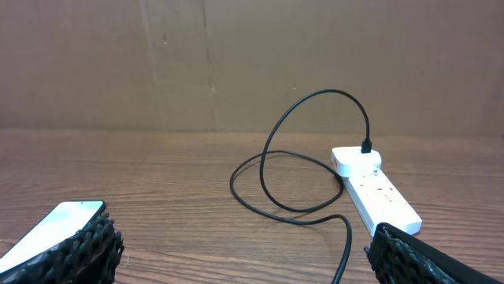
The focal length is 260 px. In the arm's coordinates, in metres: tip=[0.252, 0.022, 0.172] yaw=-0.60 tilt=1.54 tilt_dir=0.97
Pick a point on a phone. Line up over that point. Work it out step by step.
Phone: at (71, 215)
Going straight down, the gripper lands: below the image
Error right in the image ~ -0.269 m
Error up in the image ~ 0.215 m
Image right, in the arm's axes = (cos(yaw), sin(yaw)) = (cos(-0.60), sin(-0.60)) = (0.825, -0.565)
Image up, in the arm's axes = (-sin(yaw), cos(yaw)) = (0.565, 0.825)
Move = error right * image right + error up * image up = -0.269 * (0.825, -0.565) + 0.215 * (0.565, 0.825) = (-0.100, 0.329) m
New position = tip + move = (0.252, 0.022) + (-0.100, 0.329) = (0.152, 0.351) m
Distance to move = sqrt((-0.100)**2 + 0.329**2) = 0.344 m
Lined up to begin with (within 0.02 m)? 0.344 >= 0.02, so no
